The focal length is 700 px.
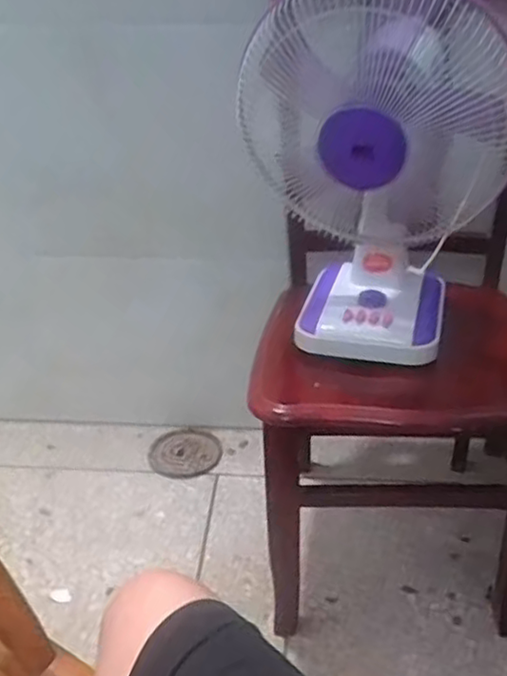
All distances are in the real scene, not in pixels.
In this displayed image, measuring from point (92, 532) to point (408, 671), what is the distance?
610 millimetres

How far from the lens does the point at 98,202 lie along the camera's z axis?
1.52 metres

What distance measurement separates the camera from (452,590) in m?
1.14

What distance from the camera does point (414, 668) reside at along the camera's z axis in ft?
3.36

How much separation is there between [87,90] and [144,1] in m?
0.23

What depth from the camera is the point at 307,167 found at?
0.87 metres

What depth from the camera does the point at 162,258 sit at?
4.898 feet

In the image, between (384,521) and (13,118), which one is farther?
(13,118)

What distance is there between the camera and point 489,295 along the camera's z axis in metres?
1.14

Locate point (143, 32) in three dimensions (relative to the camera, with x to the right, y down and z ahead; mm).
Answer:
(-199, -553, 1312)

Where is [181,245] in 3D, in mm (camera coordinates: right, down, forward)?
(-147, -188, 1454)

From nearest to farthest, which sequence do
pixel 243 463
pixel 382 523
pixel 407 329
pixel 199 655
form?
pixel 199 655, pixel 407 329, pixel 382 523, pixel 243 463

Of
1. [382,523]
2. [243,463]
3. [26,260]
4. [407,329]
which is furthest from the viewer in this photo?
[26,260]

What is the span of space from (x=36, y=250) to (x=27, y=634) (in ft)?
3.75

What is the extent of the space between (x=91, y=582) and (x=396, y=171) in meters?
0.84

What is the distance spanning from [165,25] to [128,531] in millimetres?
909

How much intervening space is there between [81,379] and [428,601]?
3.096 feet

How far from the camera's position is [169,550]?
4.091ft

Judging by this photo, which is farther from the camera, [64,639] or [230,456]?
[230,456]

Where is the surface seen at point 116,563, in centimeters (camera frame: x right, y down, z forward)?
(-24.0, 39.6, 122.7)

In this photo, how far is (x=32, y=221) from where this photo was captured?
1612 mm

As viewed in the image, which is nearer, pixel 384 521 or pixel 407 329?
pixel 407 329

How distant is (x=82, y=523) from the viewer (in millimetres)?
1318
